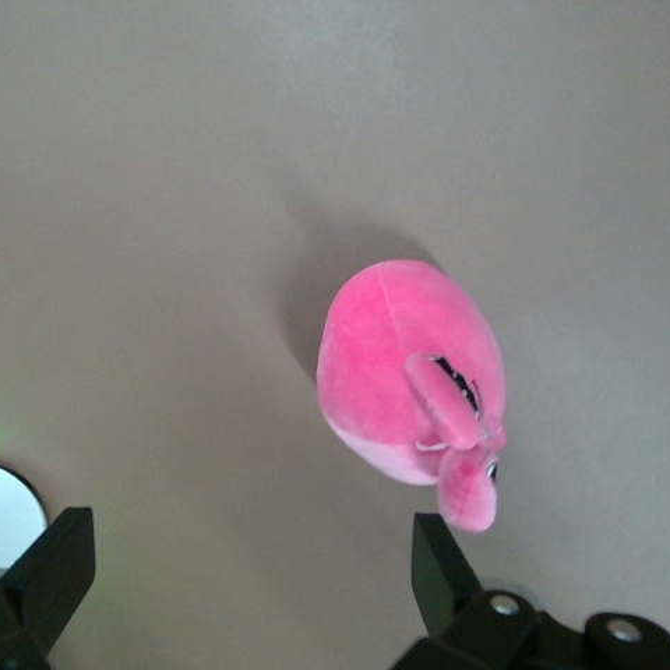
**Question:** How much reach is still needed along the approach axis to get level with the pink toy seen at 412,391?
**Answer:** 7.2 in.

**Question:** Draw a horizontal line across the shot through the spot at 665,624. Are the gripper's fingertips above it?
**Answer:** Yes.

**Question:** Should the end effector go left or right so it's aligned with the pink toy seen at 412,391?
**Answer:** Right.

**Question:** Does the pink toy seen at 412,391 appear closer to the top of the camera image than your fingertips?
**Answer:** Yes.

